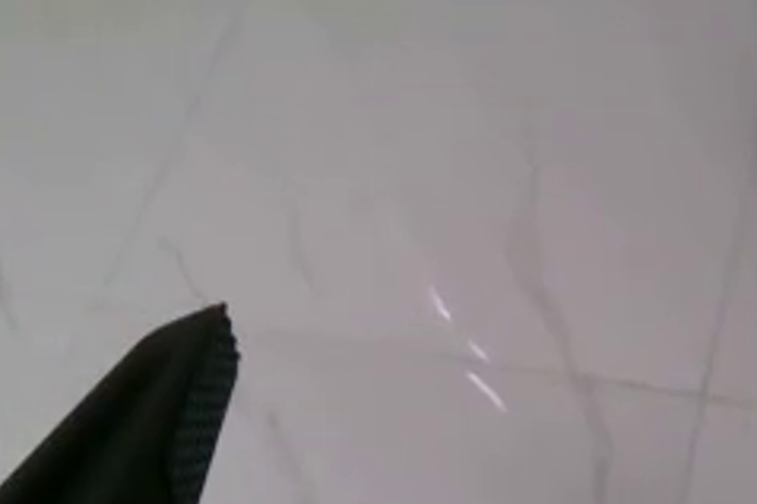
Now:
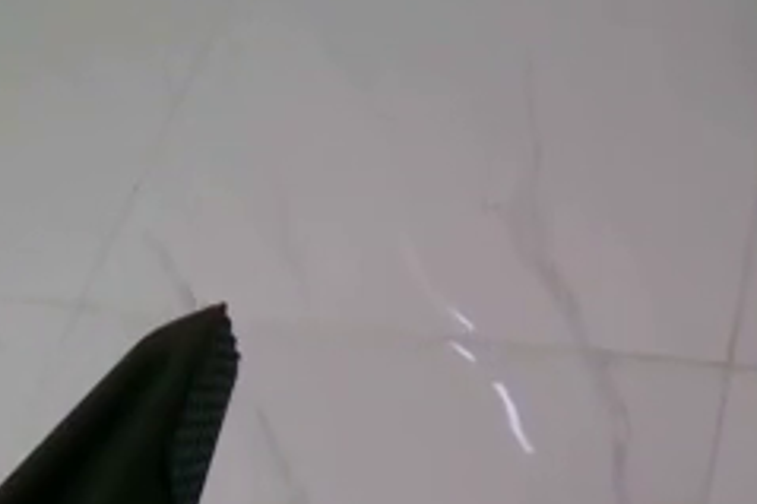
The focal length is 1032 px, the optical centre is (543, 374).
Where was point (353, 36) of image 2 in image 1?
[362, 52]
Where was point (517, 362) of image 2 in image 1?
[510, 382]
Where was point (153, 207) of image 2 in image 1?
[168, 210]
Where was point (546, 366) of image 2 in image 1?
[536, 387]
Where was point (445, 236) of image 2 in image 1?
[446, 257]
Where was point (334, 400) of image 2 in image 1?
[340, 408]
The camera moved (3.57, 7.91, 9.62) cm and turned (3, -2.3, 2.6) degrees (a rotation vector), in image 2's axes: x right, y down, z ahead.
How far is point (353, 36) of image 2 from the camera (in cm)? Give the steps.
In image 1: (362, 52)
Lens distortion: small
With the camera's turn undone = (362, 52) rotated by (-3, 2.3, -2.6) degrees = (394, 120)
Disparity in y = 120 - 36 = 84 px
Pixels from centre = 120 - 374 = -254 px
Depth = (focal length * move down - pixels from centre * move ahead) / disparity = (1032 * 7.91 - (-254) * 9.62) / 84 = (8163.12 - (-2443.48)) / 84 = 10606.6 / 84 = 126.3 cm
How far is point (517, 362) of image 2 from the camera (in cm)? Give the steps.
In image 1: (510, 382)
Lens distortion: small
With the camera's turn undone = (510, 382) rotated by (-3, 2.3, -2.6) degrees = (553, 437)
Disparity in y = 437 - 362 = 75 px
Pixels from centre = 437 - 374 = 63 px
Depth = (focal length * move down - pixels from centre * move ahead) / disparity = (1032 * 7.91 - 63 * 9.62) / 75 = (8163.12 - 606.06) / 75 = 7557.06 / 75 = 100.8 cm
